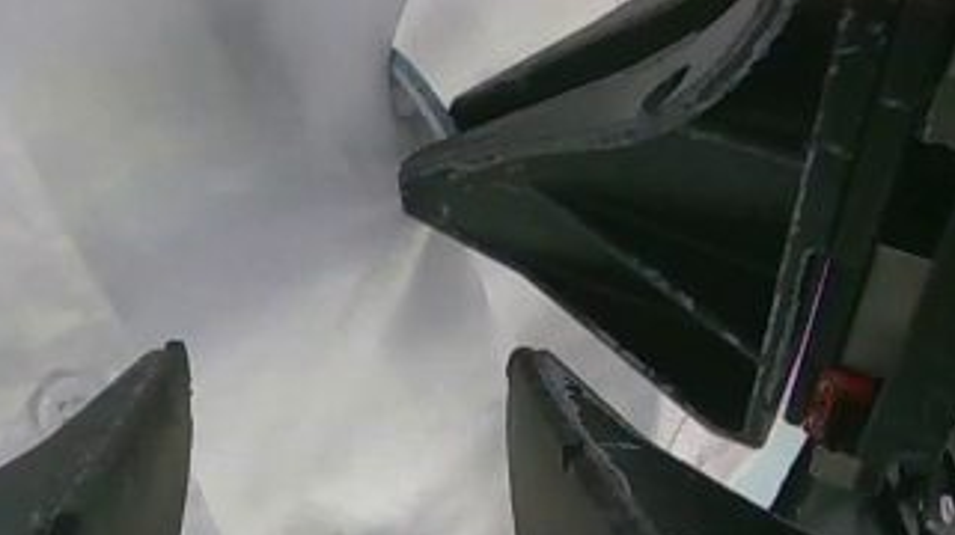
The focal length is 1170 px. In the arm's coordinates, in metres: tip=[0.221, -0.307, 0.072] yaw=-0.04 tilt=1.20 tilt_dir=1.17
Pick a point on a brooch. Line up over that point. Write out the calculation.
Brooch: pixel (409, 102)
Spot straight below the gripper: (120, 399)
Gap right in the picture ≈ 0.060 m
Gap up in the picture ≈ 0.060 m
Picture right, in the arm's axes = (cos(yaw), sin(yaw)) = (cos(-0.04), sin(-0.04)) = (0.999, -0.040)
Picture up, in the arm's axes = (-sin(yaw), cos(yaw)) = (0.040, 0.999)
Move = gap right × picture right + gap up × picture up = 0.060 × (0.999, -0.040) + 0.060 × (0.040, 0.999) = (0.062, 0.058) m
New position = tip + move = (0.221, -0.307) + (0.062, 0.058) = (0.283, -0.249) m
Distance to move = √(0.062² + 0.058²) = 0.085 m
Lined up to begin with (within 0.02 m)? 0.085 ≥ 0.02, so no
